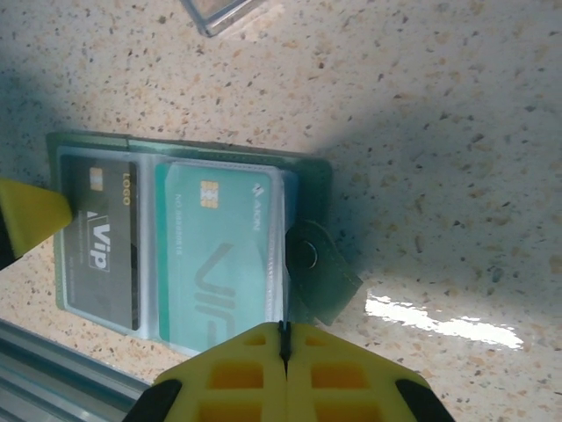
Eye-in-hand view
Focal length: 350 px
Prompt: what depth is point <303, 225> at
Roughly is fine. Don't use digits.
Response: one hundred thirty millimetres

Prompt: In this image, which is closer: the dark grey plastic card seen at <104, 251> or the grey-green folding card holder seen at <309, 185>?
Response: the grey-green folding card holder

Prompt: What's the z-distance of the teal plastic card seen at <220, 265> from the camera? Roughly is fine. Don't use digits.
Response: one hundred forty millimetres

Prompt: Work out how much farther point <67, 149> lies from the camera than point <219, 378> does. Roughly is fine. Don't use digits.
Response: one hundred nine millimetres

